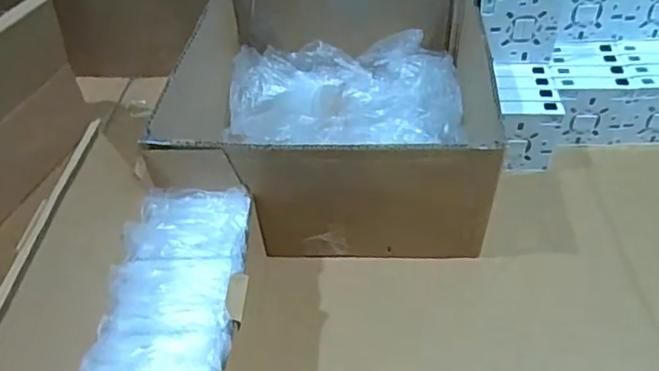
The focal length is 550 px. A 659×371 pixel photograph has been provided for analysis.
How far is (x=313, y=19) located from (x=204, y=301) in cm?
42.9

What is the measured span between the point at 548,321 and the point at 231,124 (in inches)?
16.41

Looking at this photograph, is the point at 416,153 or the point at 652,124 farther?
the point at 652,124

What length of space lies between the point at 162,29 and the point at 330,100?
0.269 meters

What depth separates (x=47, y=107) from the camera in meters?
0.632

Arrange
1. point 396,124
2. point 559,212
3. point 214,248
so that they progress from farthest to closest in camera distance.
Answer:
point 396,124
point 559,212
point 214,248

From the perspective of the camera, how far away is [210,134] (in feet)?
2.093

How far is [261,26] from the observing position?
72.5cm

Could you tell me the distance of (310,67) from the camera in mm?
748

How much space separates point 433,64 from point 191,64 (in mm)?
303

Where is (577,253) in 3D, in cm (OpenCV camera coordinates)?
(24.5, 6.7, 54.1)

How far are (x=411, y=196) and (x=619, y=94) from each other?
285mm

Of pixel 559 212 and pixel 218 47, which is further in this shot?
pixel 218 47

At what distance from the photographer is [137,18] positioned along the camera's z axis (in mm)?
756

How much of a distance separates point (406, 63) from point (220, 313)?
43.2 centimetres

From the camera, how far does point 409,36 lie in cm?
69.7

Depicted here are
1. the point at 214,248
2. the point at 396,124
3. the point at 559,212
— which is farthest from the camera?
the point at 396,124

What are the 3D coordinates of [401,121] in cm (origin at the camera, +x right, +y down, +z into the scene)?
(8.6, -7.6, 64.9)

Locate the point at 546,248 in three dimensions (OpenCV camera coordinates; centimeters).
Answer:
(21.8, 6.3, 55.0)

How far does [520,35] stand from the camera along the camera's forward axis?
600 mm

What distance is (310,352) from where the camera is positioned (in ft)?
1.605

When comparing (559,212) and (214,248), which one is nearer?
(214,248)

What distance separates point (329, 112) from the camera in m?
0.689
